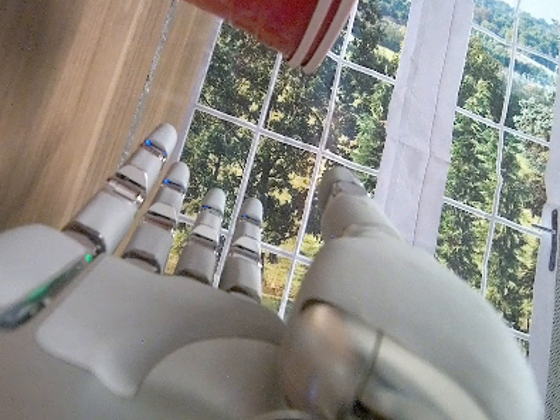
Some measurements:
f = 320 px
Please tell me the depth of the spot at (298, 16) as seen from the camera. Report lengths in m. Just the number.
0.100
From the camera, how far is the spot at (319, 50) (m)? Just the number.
0.110
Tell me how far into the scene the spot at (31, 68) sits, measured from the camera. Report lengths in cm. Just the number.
13.6
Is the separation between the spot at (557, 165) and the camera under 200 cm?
yes
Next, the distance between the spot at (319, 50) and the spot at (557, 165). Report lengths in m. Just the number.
0.962
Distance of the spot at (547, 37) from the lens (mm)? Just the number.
901
